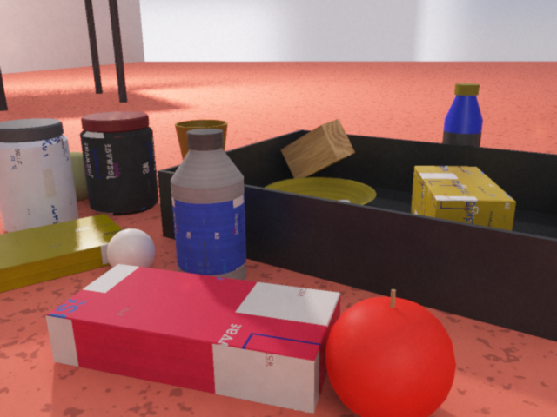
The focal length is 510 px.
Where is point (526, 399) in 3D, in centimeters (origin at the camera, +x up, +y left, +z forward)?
(-11.5, -14.8, 30.5)

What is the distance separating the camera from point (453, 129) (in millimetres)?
657

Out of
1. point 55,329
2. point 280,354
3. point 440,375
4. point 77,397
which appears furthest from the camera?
point 55,329

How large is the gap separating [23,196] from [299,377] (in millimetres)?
398

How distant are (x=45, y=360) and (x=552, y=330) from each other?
354mm

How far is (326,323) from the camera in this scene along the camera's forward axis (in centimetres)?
31.8

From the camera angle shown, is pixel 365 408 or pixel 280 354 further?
pixel 280 354

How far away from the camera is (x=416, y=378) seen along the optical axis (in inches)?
10.00

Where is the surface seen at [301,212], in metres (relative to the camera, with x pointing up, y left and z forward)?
(-0.003, -0.021, 0.452)

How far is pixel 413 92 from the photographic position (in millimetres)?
2016

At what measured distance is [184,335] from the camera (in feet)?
1.005

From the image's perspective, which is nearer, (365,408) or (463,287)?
(365,408)

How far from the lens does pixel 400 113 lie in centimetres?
146.3

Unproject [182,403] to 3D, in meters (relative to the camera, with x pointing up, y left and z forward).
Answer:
(-0.117, 0.058, 0.304)

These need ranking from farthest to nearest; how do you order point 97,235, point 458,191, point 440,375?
1. point 97,235
2. point 458,191
3. point 440,375

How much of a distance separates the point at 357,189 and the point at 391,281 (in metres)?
0.250

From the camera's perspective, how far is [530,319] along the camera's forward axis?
1.204 feet

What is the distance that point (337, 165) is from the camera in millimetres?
754

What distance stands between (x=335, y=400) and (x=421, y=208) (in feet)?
0.833

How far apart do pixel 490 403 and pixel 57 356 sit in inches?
10.93

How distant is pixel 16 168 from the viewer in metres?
0.534

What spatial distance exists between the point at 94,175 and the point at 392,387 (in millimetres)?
473

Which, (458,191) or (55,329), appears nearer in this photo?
(55,329)
